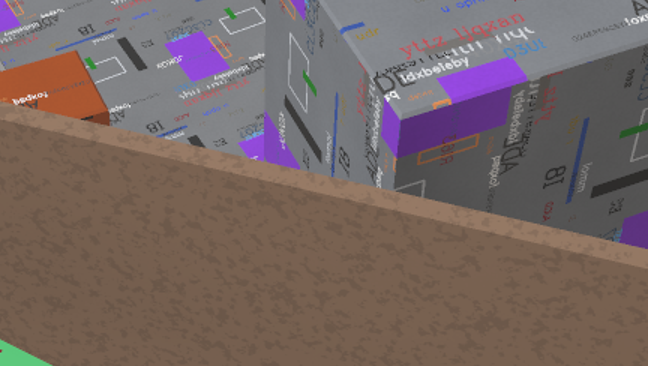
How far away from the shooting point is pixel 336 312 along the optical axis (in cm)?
32.9

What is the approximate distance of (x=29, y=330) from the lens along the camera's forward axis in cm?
36.6

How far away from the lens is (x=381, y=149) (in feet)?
1.116

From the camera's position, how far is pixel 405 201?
30.4cm

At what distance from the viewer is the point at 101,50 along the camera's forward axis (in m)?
0.560

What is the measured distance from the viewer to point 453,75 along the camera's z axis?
0.334 metres

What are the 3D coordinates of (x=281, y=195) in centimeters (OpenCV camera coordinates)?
(-0.8, 0.2, 30.8)

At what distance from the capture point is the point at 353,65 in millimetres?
341

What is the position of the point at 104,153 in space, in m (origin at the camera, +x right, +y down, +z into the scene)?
(-0.043, -0.006, 0.314)

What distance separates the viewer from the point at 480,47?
34.0 cm

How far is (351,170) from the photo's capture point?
0.362 meters
